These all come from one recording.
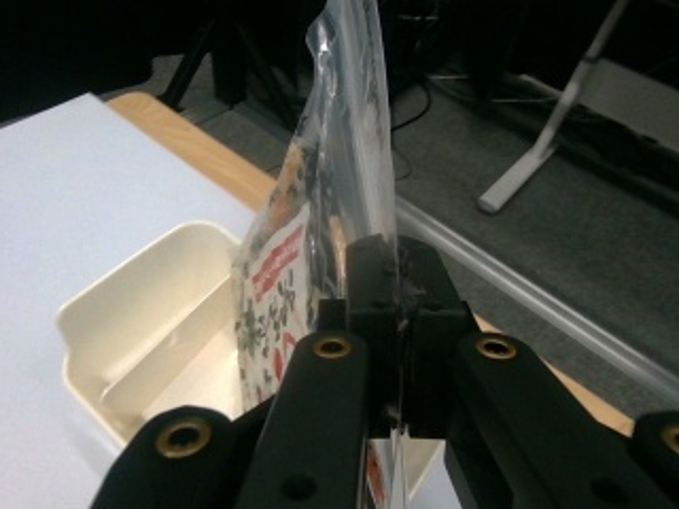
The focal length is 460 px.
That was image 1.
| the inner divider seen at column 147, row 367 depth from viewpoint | 0.333 m. |
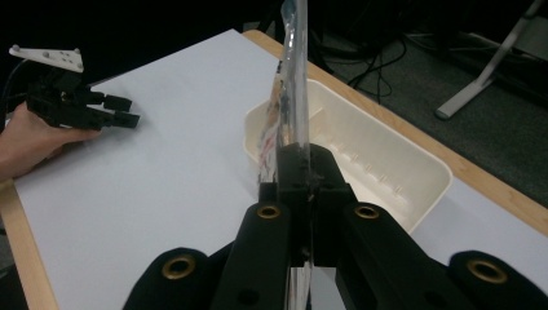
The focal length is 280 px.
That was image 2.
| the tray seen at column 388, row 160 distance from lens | 0.372 m. |
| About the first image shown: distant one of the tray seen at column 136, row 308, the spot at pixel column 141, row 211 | The spot at pixel column 141, row 211. |
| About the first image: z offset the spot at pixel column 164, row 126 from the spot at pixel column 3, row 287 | 0.188 m. |
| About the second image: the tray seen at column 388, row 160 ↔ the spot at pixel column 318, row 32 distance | 1.505 m. |
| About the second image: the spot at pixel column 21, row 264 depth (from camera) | 0.341 m. |
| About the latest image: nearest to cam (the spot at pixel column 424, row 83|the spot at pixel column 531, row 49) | The spot at pixel column 531, row 49. |
